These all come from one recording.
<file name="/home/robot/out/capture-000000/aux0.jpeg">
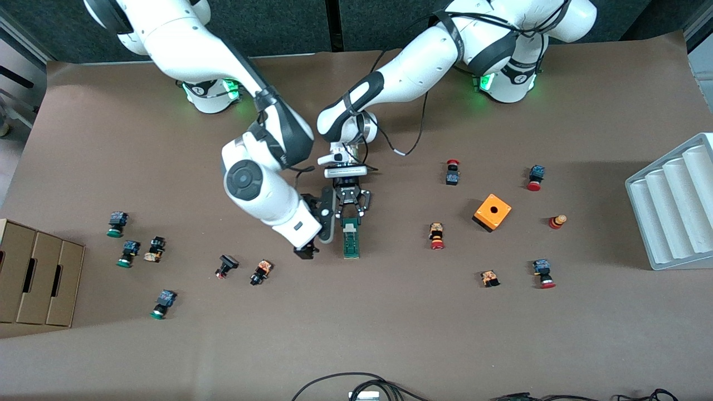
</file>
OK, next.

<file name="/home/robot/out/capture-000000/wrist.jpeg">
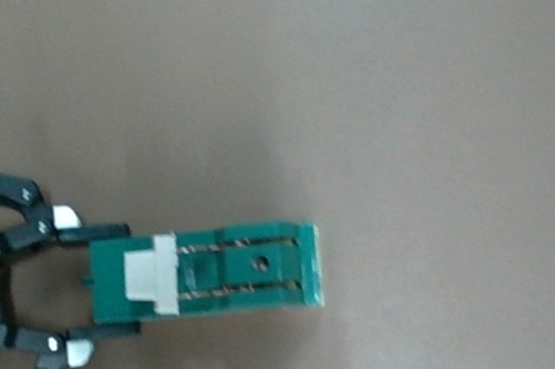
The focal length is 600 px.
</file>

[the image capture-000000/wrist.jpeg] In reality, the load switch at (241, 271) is 0.043 m wide.
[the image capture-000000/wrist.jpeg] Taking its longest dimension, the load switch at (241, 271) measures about 0.121 m.
